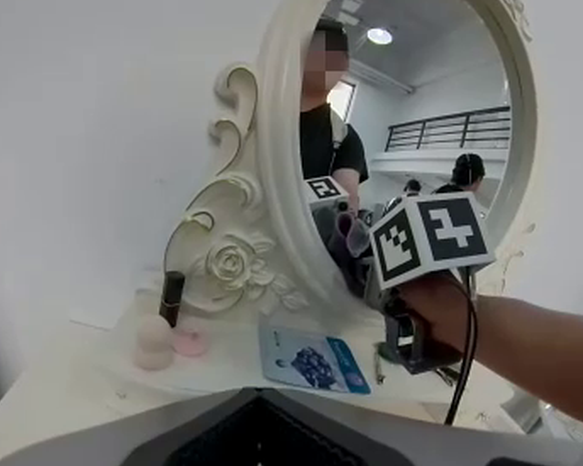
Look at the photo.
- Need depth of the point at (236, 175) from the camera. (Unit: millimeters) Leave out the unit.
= 297
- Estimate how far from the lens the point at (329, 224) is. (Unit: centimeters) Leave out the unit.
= 35.6
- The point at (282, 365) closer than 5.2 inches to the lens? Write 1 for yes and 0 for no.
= 0
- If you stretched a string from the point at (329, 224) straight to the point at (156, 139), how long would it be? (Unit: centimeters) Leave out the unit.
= 24.8
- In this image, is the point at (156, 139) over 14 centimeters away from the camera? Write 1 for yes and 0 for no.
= 1
